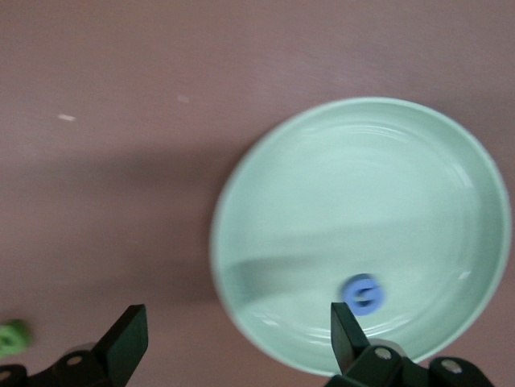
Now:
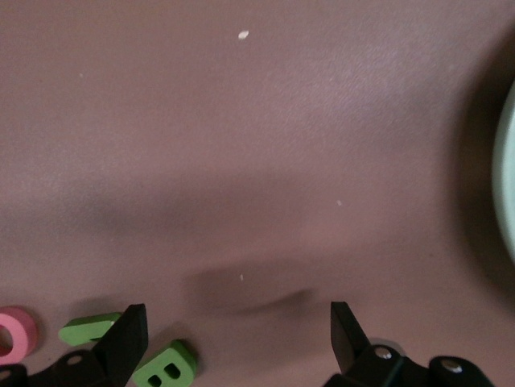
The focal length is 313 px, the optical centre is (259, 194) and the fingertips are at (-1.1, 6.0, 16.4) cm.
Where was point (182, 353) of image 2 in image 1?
[14, 329]
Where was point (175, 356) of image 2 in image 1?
[5, 332]
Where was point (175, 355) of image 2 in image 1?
[5, 332]
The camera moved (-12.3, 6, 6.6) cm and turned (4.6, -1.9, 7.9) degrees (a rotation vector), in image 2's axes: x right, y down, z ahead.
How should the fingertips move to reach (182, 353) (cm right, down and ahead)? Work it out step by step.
Same point in image 1: (14, 329)
Lens distortion: small
Corrected for the turn = (14, 329) rotated by (-4.6, 1.9, -7.9) degrees = (43, 389)
Parallax in x = 43 - 182 = -139 px
Pixels from centre = 43 - 259 = -216 px
Depth = (focal length * move right - pixels from centre * move ahead) / parallax = (313 * (-12.3) - (-216) * 6.6) / (-139) = (-3849.9 - (-1425.6)) / (-139) = -2424.3 / (-139) = 17.4 cm
Right of the camera = (x - centre x) * depth / focal length = (182 - 259) * 17.4 / 313 = -4.3 cm
Down from the camera = (y - centre y) * depth / focal length = (353 - 194) * 17.4 / 313 = 8.8 cm
Offset = (right, down, depth) - fingertips = (-4.3, 8.8, 17.4) - (-1.1, 6.0, 16.4) = (-3.2, 2.8, 1.0) cm
Is that point where the fingertips would close? no
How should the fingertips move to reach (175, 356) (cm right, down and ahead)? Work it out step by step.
Same point in image 1: (5, 332)
Lens distortion: small
Corrected for the turn = (5, 332) rotated by (-4.6, 1.9, -7.9) degrees = (34, 393)
Parallax in x = 34 - 175 = -141 px
Pixels from centre = 34 - 259 = -225 px
Depth = (focal length * move right - pixels from centre * move ahead) / parallax = (313 * (-12.3) - (-225) * 6.6) / (-141) = (-3849.9 - (-1485)) / (-141) = -2364.9 / (-141) = 16.8 cm
Right of the camera = (x - centre x) * depth / focal length = (175 - 259) * 16.8 / 313 = -4.5 cm
Down from the camera = (y - centre y) * depth / focal length = (356 - 194) * 16.8 / 313 = 8.7 cm
Offset = (right, down, depth) - fingertips = (-4.5, 8.7, 16.8) - (-1.1, 6.0, 16.4) = (-3.4, 2.7, 0.4) cm
Is that point where the fingertips would close? no
